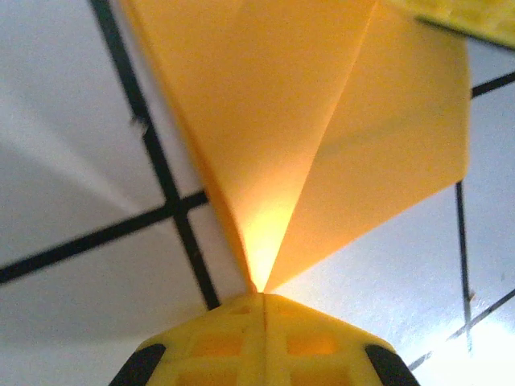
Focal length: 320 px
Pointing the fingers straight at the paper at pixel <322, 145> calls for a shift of 1.7cm right and 4.4cm up.
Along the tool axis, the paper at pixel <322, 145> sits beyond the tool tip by 2.0cm.
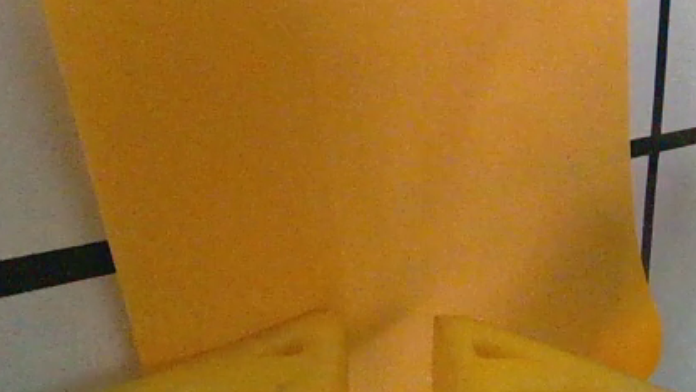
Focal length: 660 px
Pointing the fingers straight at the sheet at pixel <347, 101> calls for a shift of 0.5cm left and 3.3cm up.
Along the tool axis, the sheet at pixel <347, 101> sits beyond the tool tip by 1.2cm.
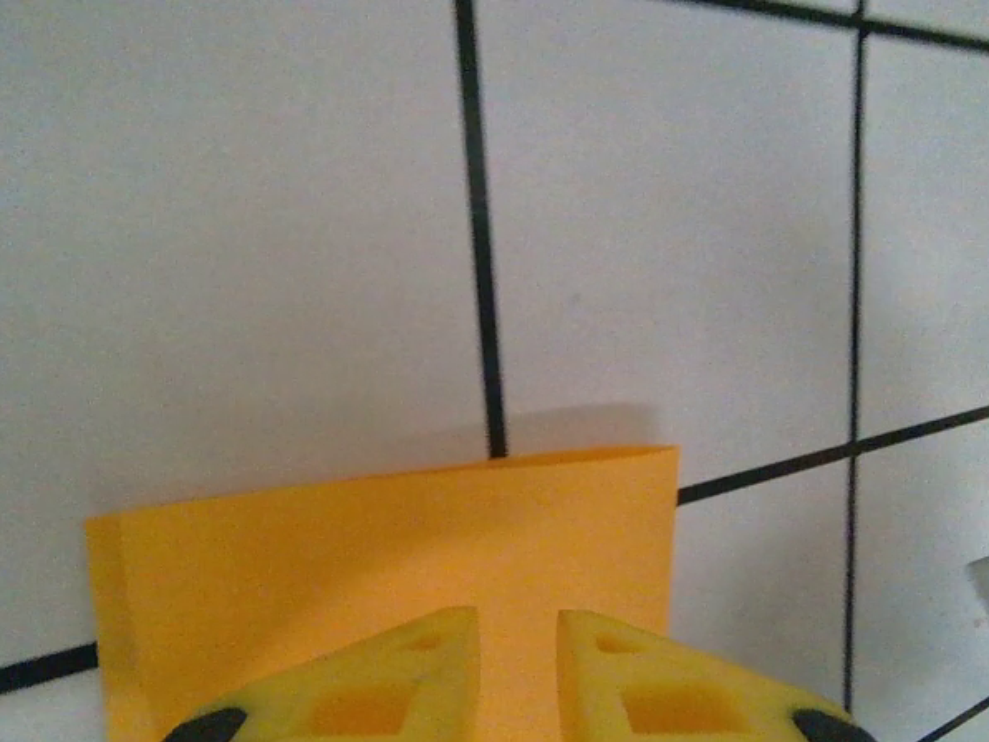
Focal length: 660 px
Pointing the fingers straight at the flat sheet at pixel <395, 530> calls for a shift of 2.0cm left and 0.5cm up.
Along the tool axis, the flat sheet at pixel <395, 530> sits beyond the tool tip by 1.9cm.
